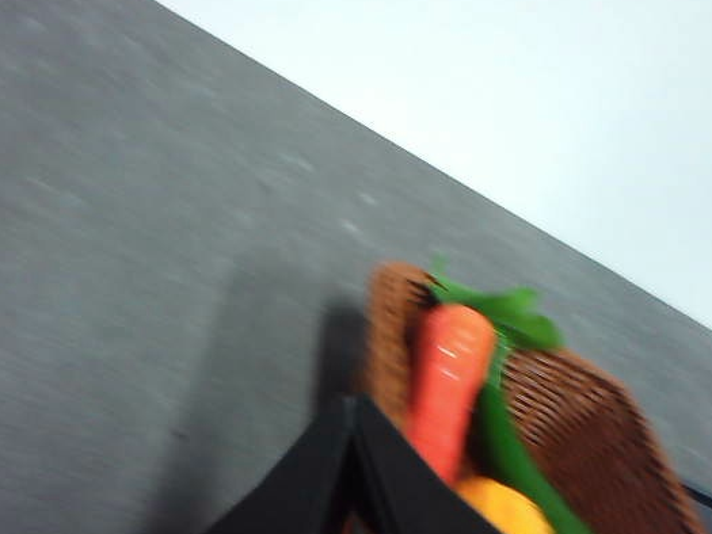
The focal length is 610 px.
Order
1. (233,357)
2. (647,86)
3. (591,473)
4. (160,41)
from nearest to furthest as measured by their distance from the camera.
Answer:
(233,357)
(591,473)
(160,41)
(647,86)

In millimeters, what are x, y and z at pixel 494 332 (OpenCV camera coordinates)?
(78, 37, 347)

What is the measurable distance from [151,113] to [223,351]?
0.239m

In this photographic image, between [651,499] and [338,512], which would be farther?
[651,499]

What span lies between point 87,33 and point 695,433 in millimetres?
654

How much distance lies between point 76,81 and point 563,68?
1.733 ft

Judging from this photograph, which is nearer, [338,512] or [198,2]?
[338,512]

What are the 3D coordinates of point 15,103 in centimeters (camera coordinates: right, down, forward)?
(-21.1, -10.1, 38.4)

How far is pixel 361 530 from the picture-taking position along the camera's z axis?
102mm

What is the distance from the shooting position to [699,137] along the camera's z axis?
76.3cm

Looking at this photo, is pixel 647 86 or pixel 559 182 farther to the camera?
pixel 559 182

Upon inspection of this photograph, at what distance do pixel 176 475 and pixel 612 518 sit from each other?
0.235 meters

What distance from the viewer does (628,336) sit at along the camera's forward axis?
69.0 centimetres

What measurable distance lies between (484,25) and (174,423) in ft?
1.920

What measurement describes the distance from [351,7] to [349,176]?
21.5 cm

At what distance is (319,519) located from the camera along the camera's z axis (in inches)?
3.13

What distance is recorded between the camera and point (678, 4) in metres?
0.675

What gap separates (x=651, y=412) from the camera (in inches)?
22.21

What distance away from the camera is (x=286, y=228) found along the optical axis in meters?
0.453

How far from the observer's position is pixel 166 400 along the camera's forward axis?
10.88 inches

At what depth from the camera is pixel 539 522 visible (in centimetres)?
25.3

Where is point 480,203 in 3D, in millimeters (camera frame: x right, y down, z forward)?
(157, -80, 774)

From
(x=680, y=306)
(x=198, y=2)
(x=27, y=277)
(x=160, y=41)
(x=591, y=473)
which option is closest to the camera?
(x=27, y=277)
